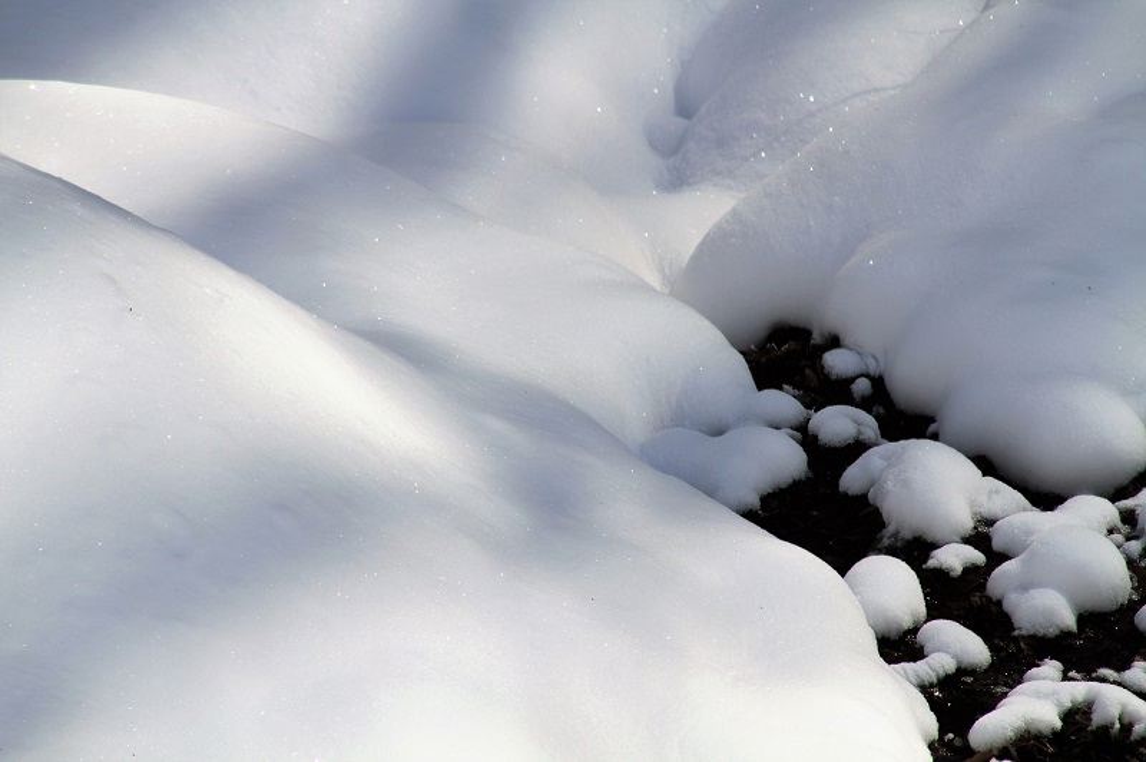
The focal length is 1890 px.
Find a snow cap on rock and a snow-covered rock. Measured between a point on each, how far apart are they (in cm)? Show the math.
Snow cap on rock: at (887, 595), depth ≈ 298.7 cm
Snow-covered rock: at (1060, 580), depth ≈ 299.9 cm
Gap across the image ≈ 27.8 cm
Depth gap = 299.9 − 298.7 = 1.2 cm
Total distance = √(gap across the image² + depth gap²) = √(27.8² + 1.2²) = 27.8 cm
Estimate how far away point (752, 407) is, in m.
3.502
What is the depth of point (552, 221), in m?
3.837
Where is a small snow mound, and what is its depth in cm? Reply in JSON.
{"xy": [728, 461], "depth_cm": 333.5}
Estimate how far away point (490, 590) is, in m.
2.408
